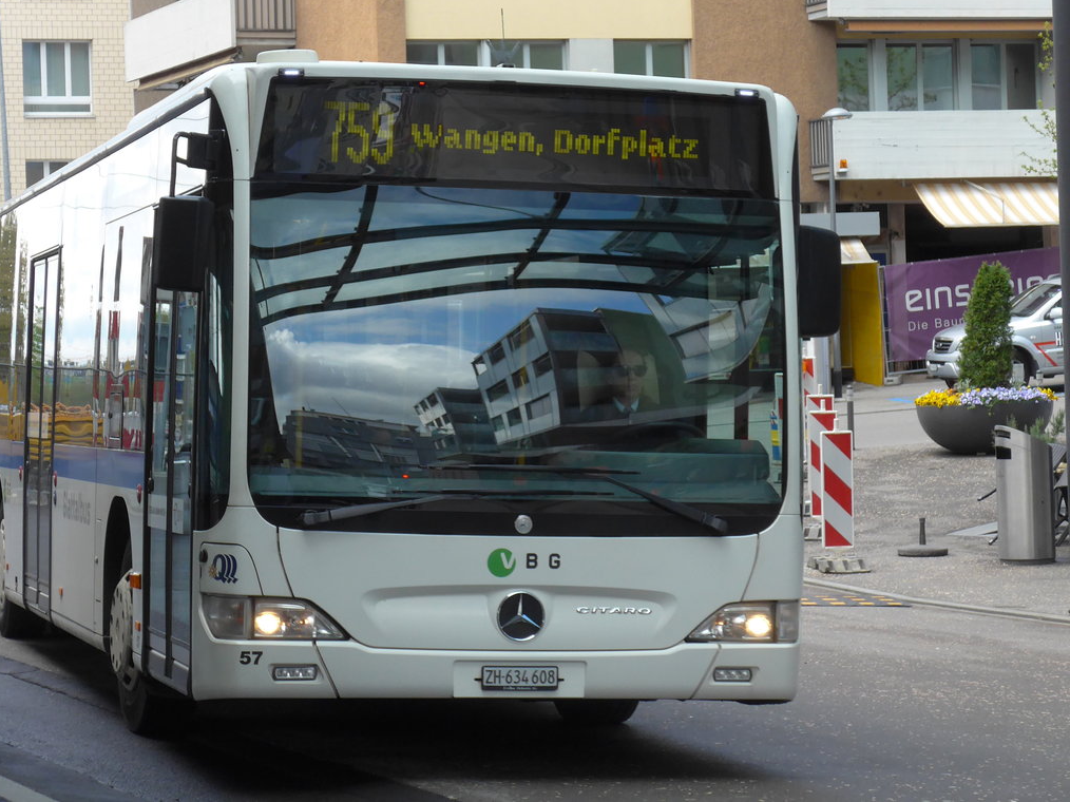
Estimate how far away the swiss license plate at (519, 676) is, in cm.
1416.0
